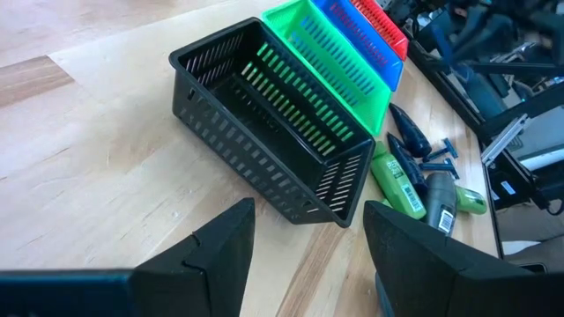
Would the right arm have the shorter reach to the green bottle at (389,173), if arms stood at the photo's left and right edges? yes
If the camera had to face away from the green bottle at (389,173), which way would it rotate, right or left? left
